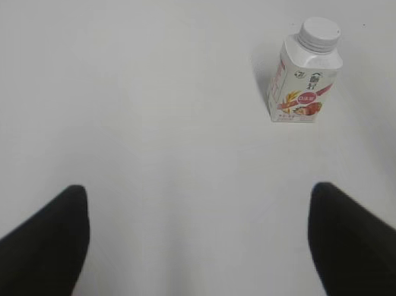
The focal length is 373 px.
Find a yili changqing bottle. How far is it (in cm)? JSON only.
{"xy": [304, 79], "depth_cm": 40.4}
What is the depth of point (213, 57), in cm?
51.3
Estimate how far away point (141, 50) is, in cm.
51.4
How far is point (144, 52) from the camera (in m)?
0.51
